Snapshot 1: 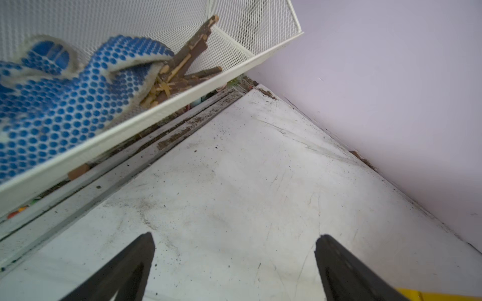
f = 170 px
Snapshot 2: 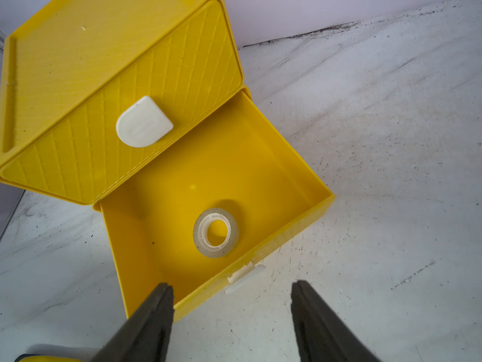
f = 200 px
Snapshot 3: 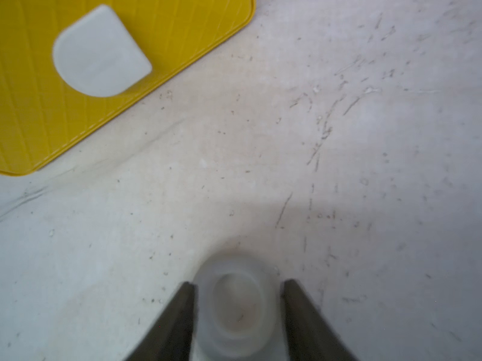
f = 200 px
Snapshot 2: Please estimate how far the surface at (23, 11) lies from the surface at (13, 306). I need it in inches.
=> approx. 22.7 inches
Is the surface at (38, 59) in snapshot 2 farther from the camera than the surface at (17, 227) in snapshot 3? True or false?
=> true
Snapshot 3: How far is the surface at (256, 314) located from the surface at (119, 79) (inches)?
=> approx. 5.3 inches
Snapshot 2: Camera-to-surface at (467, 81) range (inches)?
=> approx. 11.6 inches
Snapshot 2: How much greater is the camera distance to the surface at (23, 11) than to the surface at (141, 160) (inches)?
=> approx. 9.2 inches
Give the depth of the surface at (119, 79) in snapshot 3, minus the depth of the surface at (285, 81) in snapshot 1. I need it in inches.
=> -12.0 inches
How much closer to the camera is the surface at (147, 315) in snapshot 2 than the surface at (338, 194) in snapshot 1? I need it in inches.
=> 9.7 inches
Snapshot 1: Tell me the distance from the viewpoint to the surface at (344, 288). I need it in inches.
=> approx. 2.7 inches
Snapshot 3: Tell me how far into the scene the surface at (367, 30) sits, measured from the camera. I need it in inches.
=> approx. 5.1 inches
